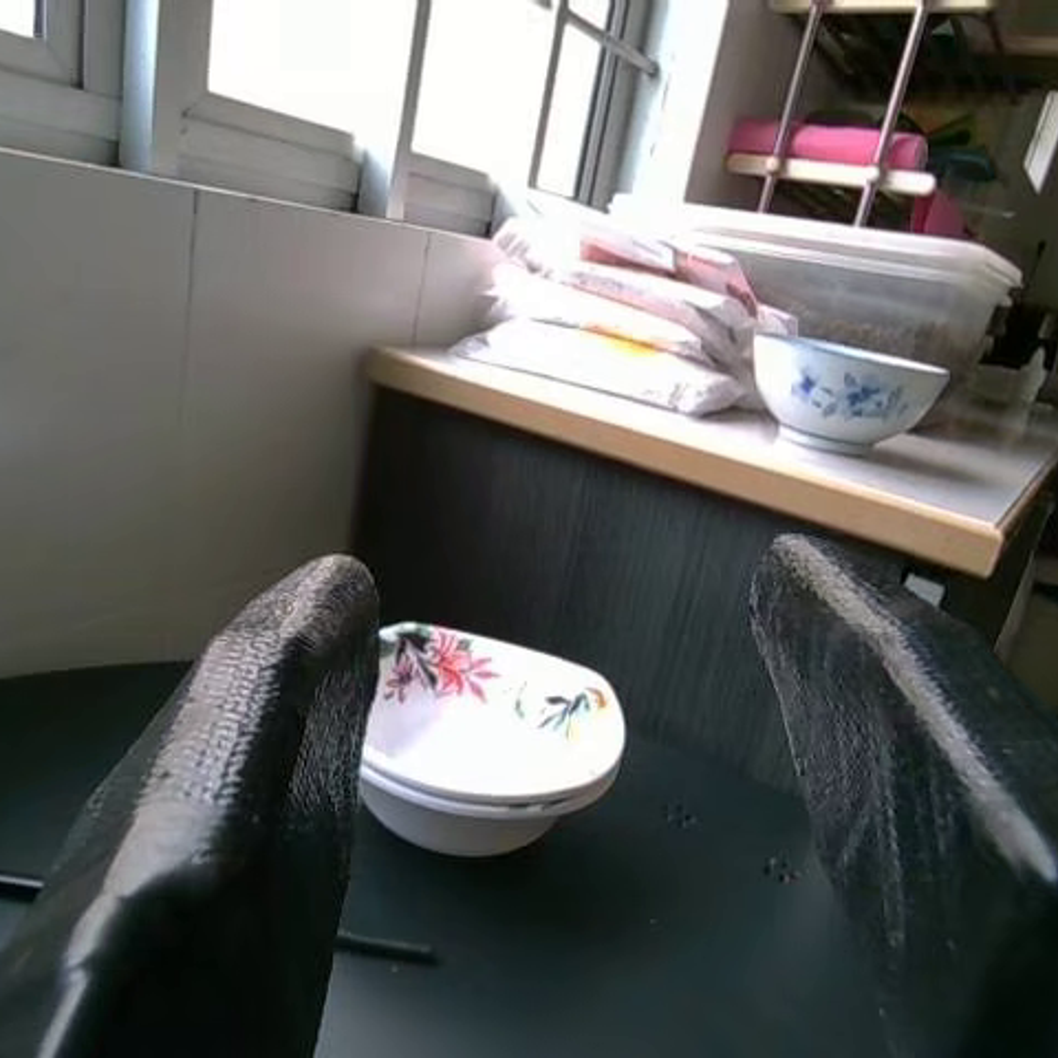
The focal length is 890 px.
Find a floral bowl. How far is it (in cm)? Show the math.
Location: (836, 397)
Edge pixels: (757, 380), (920, 416)
Size in the image = sqrt((920 - 757)^2 + (416 - 380)^2) = 167 px
True size: about 9.8 cm
Depth = focal length * true size / size in the image = 890 * 9.8 / 167 = 52.2 cm
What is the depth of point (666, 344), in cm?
62.1
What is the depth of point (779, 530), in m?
0.495
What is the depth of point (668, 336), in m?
0.619
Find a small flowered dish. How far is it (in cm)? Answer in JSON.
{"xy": [488, 721], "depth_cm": 45.2}
